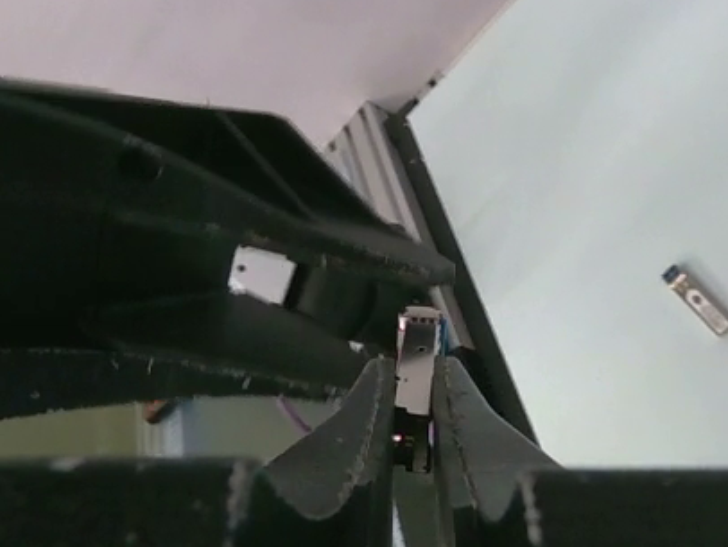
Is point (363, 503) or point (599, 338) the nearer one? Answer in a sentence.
Comparing how far point (363, 503) and point (599, 338) are from the camera, the nearer is point (363, 503).
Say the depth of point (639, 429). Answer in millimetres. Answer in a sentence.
The distance between the lens and point (639, 429) is 445 millimetres.
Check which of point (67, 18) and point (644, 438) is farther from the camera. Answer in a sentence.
Of point (67, 18) and point (644, 438), the one with the larger depth is point (67, 18).
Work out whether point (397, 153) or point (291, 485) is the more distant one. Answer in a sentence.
Given point (397, 153) and point (291, 485), the farther one from the lens is point (397, 153).
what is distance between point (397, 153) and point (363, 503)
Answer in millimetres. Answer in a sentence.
Going straight from point (397, 153) to point (363, 503) covers 720 millimetres.
